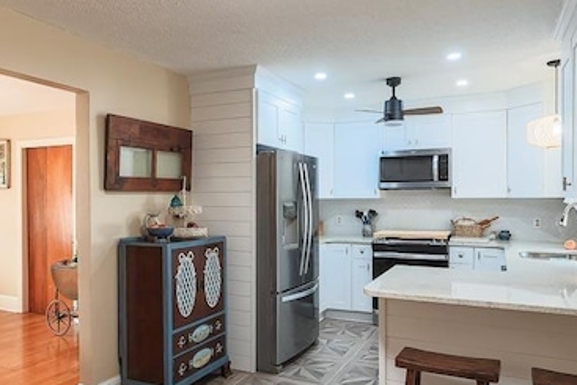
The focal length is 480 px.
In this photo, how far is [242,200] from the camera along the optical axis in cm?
391

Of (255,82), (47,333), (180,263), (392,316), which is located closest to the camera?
(392,316)

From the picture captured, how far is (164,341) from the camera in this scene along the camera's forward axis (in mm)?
3088

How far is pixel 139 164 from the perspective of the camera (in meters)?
3.49

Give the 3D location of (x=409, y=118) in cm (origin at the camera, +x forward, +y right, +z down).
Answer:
(551, 133, -82)

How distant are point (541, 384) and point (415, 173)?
11.7ft

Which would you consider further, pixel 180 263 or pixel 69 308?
pixel 69 308

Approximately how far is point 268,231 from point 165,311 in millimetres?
1112

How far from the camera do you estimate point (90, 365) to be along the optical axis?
3.06 meters

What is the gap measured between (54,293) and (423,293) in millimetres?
4770

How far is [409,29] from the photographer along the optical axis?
307cm

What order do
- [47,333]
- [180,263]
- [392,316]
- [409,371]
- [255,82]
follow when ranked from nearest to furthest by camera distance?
[409,371] → [392,316] → [180,263] → [255,82] → [47,333]

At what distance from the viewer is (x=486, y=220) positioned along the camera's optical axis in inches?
217

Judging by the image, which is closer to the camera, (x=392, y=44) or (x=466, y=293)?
(x=466, y=293)

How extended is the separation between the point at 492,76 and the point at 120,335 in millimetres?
3791

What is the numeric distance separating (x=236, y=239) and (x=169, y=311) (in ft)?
3.27

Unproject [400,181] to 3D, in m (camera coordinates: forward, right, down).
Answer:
(5.51, 1.24, -0.12)

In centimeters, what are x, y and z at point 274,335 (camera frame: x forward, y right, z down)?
(382, -12, 116)

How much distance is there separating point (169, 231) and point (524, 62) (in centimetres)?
303

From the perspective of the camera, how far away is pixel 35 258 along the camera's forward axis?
565cm

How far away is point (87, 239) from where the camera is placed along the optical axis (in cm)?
307

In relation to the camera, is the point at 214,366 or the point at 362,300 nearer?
the point at 214,366

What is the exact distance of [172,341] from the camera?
3104 mm
